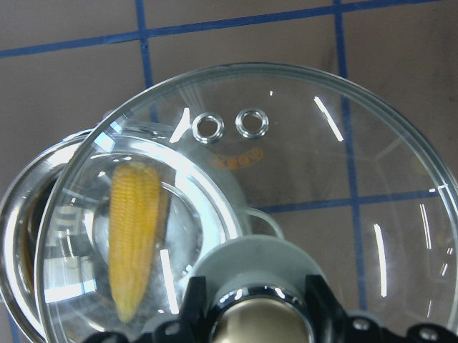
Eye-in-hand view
Give me the width of the corn at (136, 186), please. Measure in cm.
Answer:
The true width of the corn at (136, 186) is 3.5 centimeters.
The corn at (136, 186) is how far from the camera? Measure in cm.
Answer:
Along the camera's viewing axis, the corn at (136, 186) is 25.9 centimeters out.
How long do you think the corn at (136, 186) is? Measure in cm.
Answer:
At full length, the corn at (136, 186) measures close to 11.2 centimeters.
